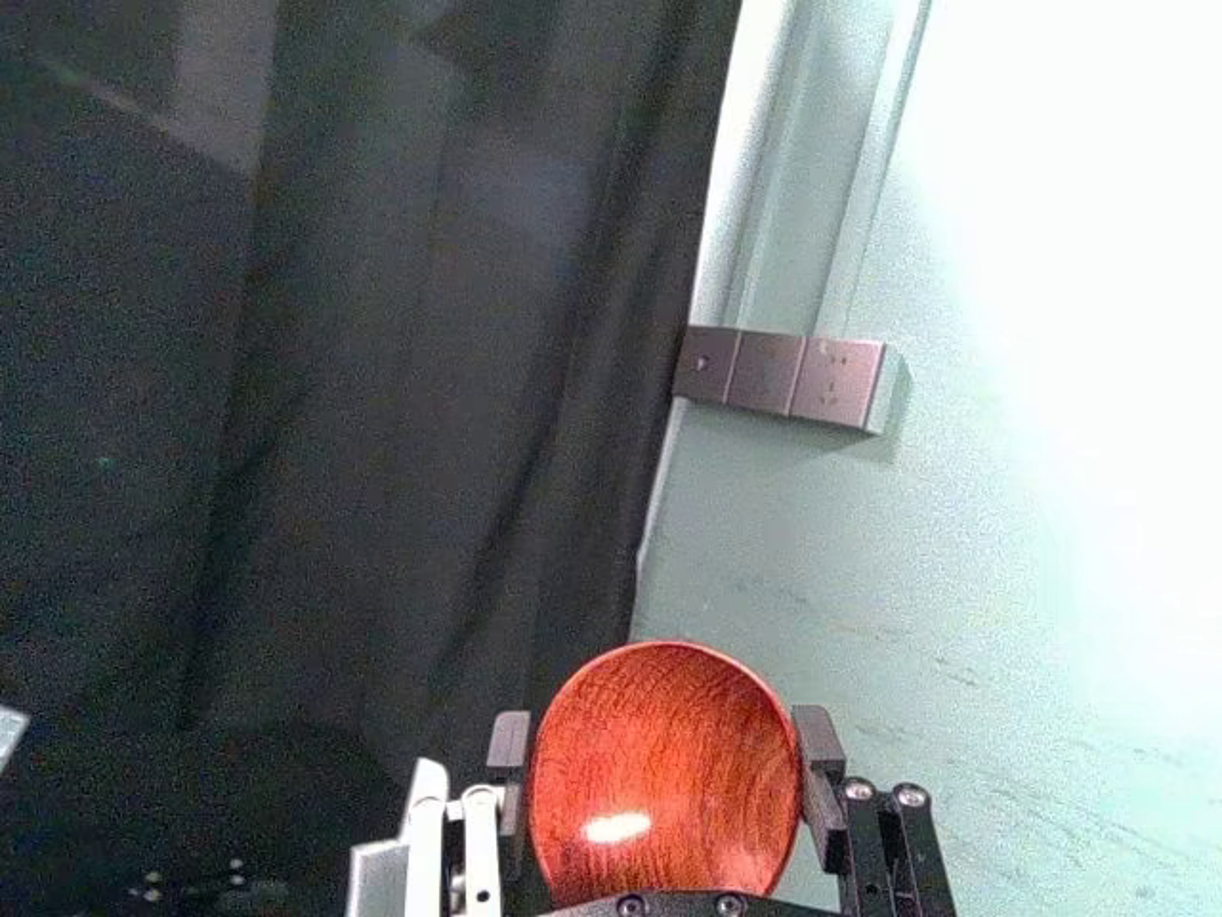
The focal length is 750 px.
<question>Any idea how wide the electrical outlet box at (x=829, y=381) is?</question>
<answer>84 millimetres.</answer>
